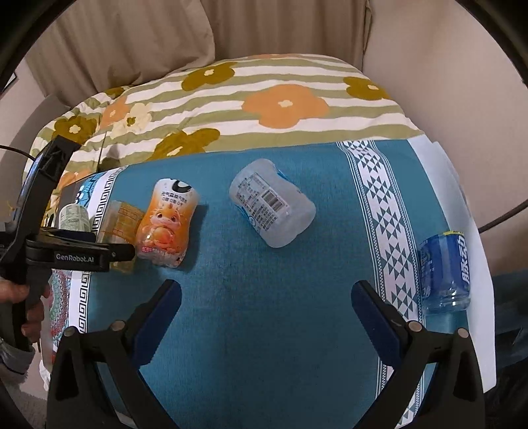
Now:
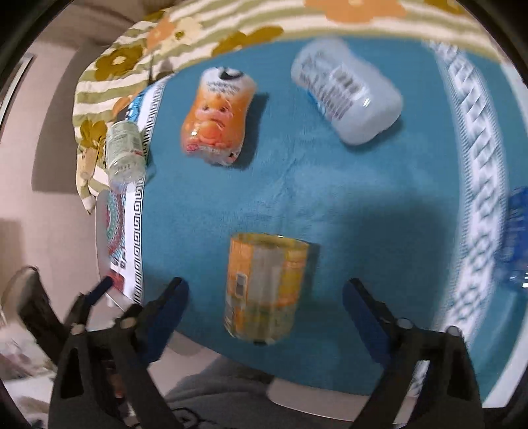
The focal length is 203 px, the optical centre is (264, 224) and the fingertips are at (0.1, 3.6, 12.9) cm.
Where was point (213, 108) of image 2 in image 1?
[165, 216]
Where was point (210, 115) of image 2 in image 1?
[163, 222]
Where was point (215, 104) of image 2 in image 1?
[167, 213]
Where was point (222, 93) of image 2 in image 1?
[173, 204]
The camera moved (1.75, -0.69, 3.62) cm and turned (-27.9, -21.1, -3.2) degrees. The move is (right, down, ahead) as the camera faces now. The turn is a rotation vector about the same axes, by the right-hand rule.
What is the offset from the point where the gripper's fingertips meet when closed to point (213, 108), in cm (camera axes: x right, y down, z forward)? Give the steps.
Match in image 1: (165, 216)
Lens distortion: large, but it has little effect on this depth
With the camera's turn undone = (165, 216) rotated by (27.9, 21.1, 3.2) degrees = (243, 108)
Shift in x = 243 − 213 = 30 px
Pixels from centre = 243 − 264 = -21 px
Depth = (focal length × move right − pixels from centre × move ahead) ÷ shift = (203 × 1.75 − (-21) × 3.62) ÷ 30 = (355.25 − (-76.02)) ÷ 30 = 431.27 ÷ 30 = 14.4 cm
Right of the camera ≈ -4.3 cm
Down from the camera ≈ -9.7 cm
From the fingertips = (right, down, depth) − fingertips = (-4.3, -9.7, 14.4) − (0.1, 3.6, 12.9) = (-4.4, -13.3, 1.5) cm
Between the fingers? no
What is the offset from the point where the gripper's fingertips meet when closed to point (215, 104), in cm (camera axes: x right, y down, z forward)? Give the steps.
Match in image 1: (167, 213)
Lens distortion: large, but it has little effect on this depth
With the camera's turn undone = (167, 213) rotated by (27.9, 21.1, 3.2) degrees = (245, 104)
Shift in x = 245 − 215 = 30 px
Pixels from centre = 245 − 264 = -19 px
Depth = (focal length × move right − pixels from centre × move ahead) ÷ shift = (203 × 1.75 − (-19) × 3.62) ÷ 30 = (355.25 − (-68.78)) ÷ 30 = 424.03 ÷ 30 = 14.1 cm
Right of the camera ≈ -4.0 cm
Down from the camera ≈ -9.8 cm
From the fingertips = (right, down, depth) − fingertips = (-4.0, -9.8, 14.1) − (0.1, 3.6, 12.9) = (-4.1, -13.4, 1.2) cm
Between the fingers? no
